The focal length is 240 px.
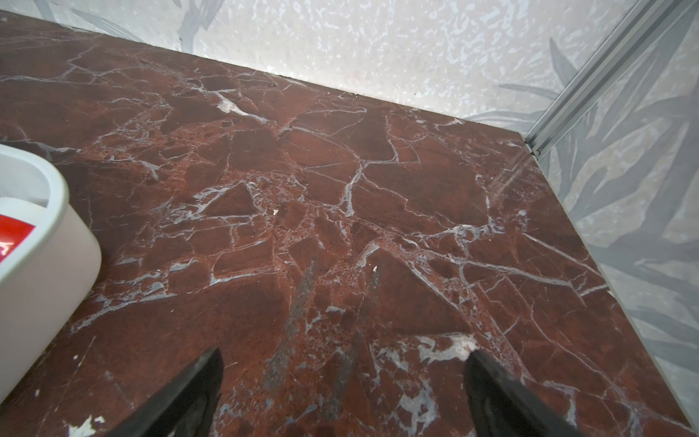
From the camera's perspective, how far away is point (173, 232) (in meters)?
0.199

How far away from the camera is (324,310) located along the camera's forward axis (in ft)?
0.612

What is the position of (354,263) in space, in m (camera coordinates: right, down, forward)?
(0.012, 0.036, 0.214)

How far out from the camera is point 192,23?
0.368 m

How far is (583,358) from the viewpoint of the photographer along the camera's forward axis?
0.664 feet

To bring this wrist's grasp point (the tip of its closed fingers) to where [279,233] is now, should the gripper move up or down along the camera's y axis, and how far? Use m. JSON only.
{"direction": "up", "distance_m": 0.039}

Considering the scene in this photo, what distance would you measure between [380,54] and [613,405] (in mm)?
441

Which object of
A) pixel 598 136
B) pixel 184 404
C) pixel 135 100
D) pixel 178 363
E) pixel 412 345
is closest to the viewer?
pixel 184 404

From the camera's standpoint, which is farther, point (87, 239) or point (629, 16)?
point (629, 16)

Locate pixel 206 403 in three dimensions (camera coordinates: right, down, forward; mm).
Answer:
(-46, 60, 85)

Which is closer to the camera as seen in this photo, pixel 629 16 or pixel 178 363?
pixel 178 363

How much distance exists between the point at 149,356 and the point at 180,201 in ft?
0.383

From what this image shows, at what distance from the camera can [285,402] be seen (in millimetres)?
150

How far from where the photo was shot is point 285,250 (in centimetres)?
20.9

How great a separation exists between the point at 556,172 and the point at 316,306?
1.539 feet

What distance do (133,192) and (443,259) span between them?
0.930 feet

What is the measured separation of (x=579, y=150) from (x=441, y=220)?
31.1 cm

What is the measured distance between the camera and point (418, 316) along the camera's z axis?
197 mm

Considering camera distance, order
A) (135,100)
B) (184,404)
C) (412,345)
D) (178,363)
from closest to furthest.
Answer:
(184,404)
(178,363)
(412,345)
(135,100)

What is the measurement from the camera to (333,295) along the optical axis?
0.194 meters

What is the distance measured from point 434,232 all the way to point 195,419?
228mm

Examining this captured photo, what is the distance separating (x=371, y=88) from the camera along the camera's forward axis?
1.368 feet

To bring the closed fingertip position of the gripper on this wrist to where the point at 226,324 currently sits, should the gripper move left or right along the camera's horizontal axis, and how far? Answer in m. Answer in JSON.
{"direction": "left", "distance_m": 0.079}

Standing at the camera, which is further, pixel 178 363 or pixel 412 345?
pixel 412 345

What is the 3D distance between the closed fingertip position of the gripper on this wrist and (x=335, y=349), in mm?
85

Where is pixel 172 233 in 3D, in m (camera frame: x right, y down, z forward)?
(-0.135, 0.011, 0.198)

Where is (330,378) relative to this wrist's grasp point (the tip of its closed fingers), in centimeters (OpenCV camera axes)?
(-0.8, 4.7, 6.7)
